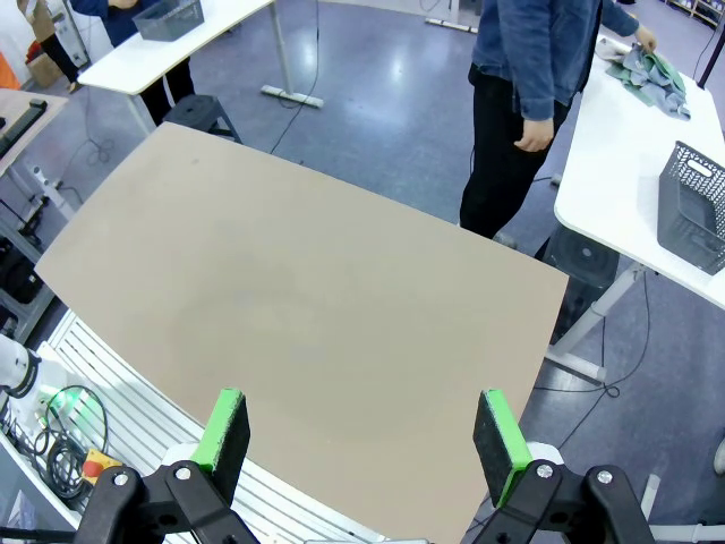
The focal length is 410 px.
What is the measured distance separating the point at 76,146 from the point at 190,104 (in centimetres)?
149.5

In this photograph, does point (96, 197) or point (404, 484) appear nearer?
point (404, 484)

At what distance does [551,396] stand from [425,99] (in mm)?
1920

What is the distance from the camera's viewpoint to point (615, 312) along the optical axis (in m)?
1.642

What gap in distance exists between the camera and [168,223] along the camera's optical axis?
0.901 m

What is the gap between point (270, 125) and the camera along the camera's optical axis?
240.5 centimetres

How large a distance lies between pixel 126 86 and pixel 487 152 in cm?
134.4

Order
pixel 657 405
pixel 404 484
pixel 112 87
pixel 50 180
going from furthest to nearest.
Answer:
pixel 50 180 → pixel 657 405 → pixel 112 87 → pixel 404 484

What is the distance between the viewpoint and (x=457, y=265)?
0.803 metres

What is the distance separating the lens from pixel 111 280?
2.728 feet

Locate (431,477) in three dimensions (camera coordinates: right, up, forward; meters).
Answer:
(0.109, -0.320, 0.612)

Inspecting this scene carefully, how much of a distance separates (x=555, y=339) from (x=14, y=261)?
278.9cm

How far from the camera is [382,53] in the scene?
2.762 meters

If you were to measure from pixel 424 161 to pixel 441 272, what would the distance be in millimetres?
1518

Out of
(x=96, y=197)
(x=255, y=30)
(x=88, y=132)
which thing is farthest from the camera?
(x=255, y=30)

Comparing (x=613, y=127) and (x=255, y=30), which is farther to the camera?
(x=255, y=30)

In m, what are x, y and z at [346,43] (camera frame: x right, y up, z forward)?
(-0.143, 1.867, 2.868)

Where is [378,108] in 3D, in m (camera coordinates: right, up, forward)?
(0.091, 1.078, 2.418)

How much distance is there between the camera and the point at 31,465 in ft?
2.312

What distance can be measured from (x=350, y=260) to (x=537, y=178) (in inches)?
65.38

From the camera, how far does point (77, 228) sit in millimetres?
922

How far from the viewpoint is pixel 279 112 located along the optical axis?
2462mm

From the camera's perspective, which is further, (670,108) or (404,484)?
(670,108)
